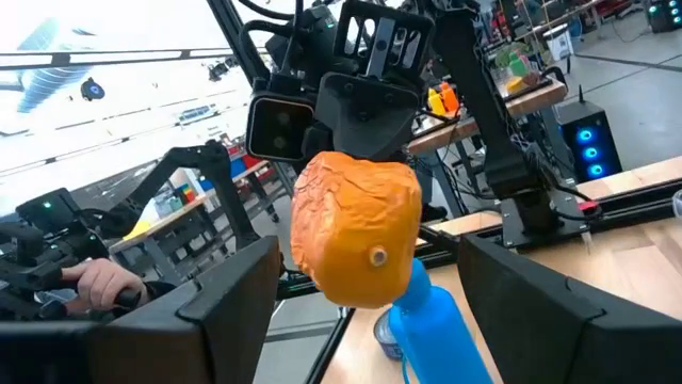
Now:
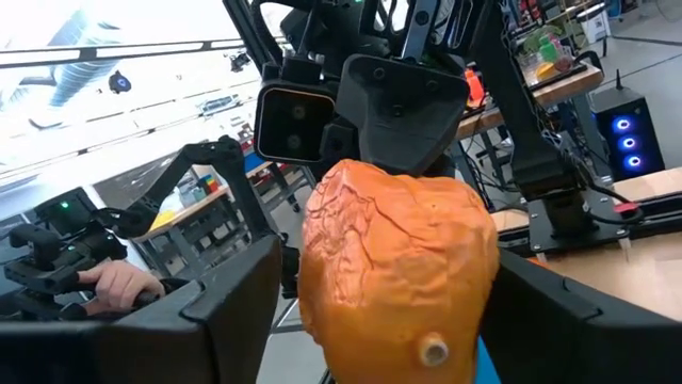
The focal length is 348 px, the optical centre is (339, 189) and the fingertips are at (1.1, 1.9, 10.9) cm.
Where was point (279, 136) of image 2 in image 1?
[267, 137]
